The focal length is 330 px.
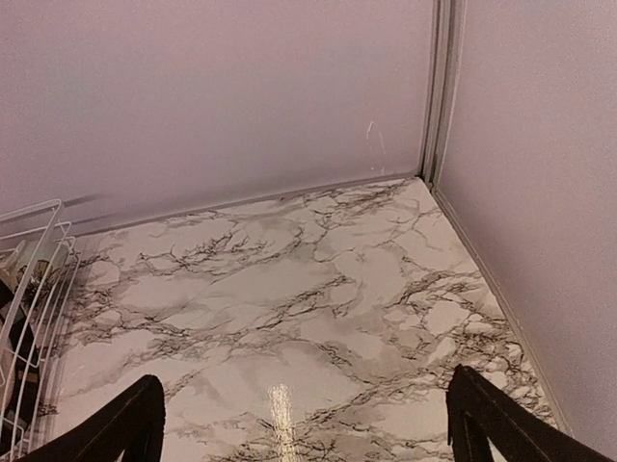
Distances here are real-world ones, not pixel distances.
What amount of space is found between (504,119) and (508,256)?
179 millimetres

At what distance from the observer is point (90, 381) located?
1.045 feet

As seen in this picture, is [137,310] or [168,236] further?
[168,236]

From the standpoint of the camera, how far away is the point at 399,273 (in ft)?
1.320

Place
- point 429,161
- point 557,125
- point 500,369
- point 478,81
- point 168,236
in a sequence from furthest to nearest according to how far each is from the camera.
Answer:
point 429,161, point 168,236, point 478,81, point 500,369, point 557,125

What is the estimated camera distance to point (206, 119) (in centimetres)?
44.7

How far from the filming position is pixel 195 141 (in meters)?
0.467

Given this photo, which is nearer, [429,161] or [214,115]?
[214,115]

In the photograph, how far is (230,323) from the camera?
1.222 feet

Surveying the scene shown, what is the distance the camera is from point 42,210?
0.482 meters

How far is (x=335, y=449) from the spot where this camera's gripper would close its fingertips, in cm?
23.0

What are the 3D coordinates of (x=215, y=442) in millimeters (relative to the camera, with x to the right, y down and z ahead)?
(-83, 210, 272)

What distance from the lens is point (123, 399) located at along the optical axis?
0.246 ft

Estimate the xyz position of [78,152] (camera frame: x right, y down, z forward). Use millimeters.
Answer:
(-347, -118, 431)

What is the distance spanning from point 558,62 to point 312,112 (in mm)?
335

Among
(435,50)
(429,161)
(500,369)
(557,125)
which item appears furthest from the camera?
(429,161)

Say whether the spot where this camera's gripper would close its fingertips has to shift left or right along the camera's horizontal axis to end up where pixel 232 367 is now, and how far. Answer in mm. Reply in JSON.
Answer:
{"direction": "left", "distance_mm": 74}

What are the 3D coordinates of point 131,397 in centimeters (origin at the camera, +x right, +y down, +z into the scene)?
(-4.7, 4.7, 7.7)

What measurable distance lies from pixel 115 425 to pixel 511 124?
0.438 meters

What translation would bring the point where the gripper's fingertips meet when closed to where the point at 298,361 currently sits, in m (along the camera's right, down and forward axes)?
(-0.003, 0.089, 0.239)

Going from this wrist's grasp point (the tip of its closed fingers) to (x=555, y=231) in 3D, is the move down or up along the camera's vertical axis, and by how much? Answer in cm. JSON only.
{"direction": "up", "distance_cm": 4.8}

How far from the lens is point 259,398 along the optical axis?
304 millimetres

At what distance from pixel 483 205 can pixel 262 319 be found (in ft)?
1.124

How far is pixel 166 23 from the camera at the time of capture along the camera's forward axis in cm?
34.3

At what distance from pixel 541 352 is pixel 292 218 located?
398 mm

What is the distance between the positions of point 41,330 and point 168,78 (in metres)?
0.409

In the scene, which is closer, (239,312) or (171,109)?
(239,312)
